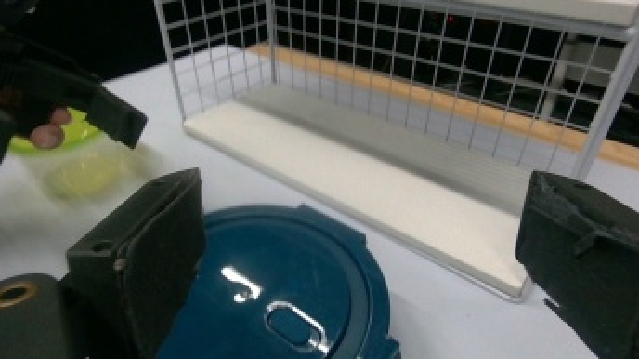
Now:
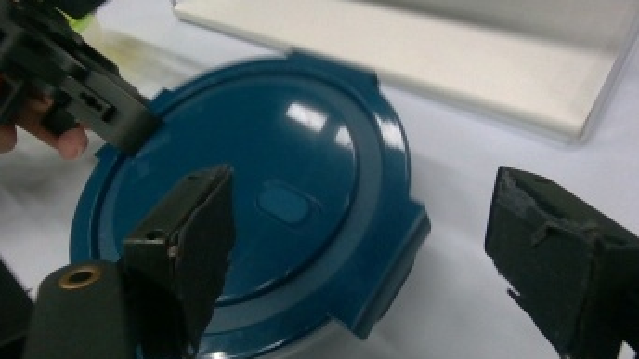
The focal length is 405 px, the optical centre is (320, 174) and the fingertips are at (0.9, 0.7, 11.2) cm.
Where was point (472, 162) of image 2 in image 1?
[435, 305]
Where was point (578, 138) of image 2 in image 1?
[517, 298]
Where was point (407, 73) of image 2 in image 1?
[382, 219]
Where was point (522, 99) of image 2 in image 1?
[475, 256]
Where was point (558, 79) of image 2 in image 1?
[502, 242]
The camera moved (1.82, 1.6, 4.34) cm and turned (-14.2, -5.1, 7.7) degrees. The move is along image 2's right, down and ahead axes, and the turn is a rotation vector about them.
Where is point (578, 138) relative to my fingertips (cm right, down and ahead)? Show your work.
In image 1: (517, 298)
Lens distortion: small
Corrected for the turn = (517, 298) rotated by (14.2, 5.1, -7.7) degrees = (564, 168)
Disparity in y = 168 - 138 = 30 px
Pixels from centre = 168 - 174 = -6 px
Depth = (focal length * move down - pixels from centre * move ahead) / disparity = (405 * 1.6 - (-6) * 4.34) / 30 = (648 - (-26.04)) / 30 = 674.04 / 30 = 22.5 cm
Right of the camera ≈ 14.5 cm
Down from the camera ≈ -2.0 cm
Offset = (right, down, depth) - fingertips = (14.5, -2.0, 22.5) - (0.9, 0.7, 11.2) = (13.6, -2.7, 11.3) cm
Between the fingers? no
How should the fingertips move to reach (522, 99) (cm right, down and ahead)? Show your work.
In image 1: (475, 256)
Lens distortion: small
Corrected for the turn = (475, 256) rotated by (14.2, 5.1, -7.7) degrees = (519, 132)
Disparity in y = 132 - 99 = 33 px
Pixels from centre = 132 - 174 = -42 px
Depth = (focal length * move down - pixels from centre * move ahead) / disparity = (405 * 1.6 - (-42) * 4.34) / 33 = (648 - (-182.28)) / 33 = 830.28 / 33 = 25.2 cm
Right of the camera = (x - centre x) * depth / focal length = (522 - 320) * 25.2 / 405 = 12.6 cm
Down from the camera = (y - centre y) * depth / focal length = (99 - 174) * 25.2 / 405 = -4.7 cm
Offset = (right, down, depth) - fingertips = (12.6, -4.7, 25.2) - (0.9, 0.7, 11.2) = (11.7, -5.4, 14.0) cm
Between the fingers? no
